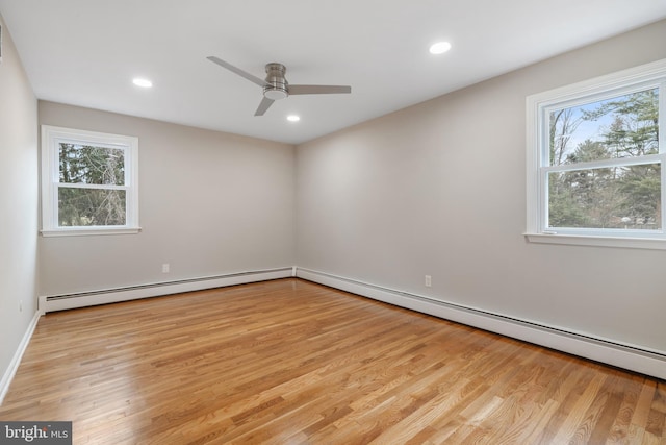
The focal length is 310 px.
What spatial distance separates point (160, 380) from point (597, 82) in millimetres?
3996

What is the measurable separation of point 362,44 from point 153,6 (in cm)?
149

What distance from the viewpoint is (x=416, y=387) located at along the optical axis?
6.86ft

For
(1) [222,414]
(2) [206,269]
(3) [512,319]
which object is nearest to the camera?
(1) [222,414]

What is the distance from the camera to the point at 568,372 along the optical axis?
2.28 m

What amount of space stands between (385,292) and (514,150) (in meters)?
2.28

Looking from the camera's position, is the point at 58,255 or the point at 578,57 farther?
the point at 58,255

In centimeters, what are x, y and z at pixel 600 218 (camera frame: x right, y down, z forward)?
(220, -3, 253)

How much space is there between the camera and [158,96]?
349 centimetres

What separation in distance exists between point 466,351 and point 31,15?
4110 mm

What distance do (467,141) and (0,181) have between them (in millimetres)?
3895

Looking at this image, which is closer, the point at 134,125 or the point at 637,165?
the point at 637,165

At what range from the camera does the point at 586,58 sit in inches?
98.8

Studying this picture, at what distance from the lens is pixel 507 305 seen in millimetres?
2982

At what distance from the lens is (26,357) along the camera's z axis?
8.18 ft

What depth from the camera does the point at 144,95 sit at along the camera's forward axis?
3.47 m

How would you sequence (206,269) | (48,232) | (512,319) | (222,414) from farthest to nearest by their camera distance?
1. (206,269)
2. (48,232)
3. (512,319)
4. (222,414)

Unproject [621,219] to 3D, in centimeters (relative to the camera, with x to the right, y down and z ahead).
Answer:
(227, -2, 242)

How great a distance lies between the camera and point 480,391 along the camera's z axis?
2.04 m

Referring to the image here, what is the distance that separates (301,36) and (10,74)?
2.22 meters

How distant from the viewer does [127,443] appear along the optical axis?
1550 millimetres

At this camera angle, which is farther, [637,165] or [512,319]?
[512,319]

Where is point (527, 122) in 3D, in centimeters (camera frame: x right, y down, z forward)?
(178, -92, 282)
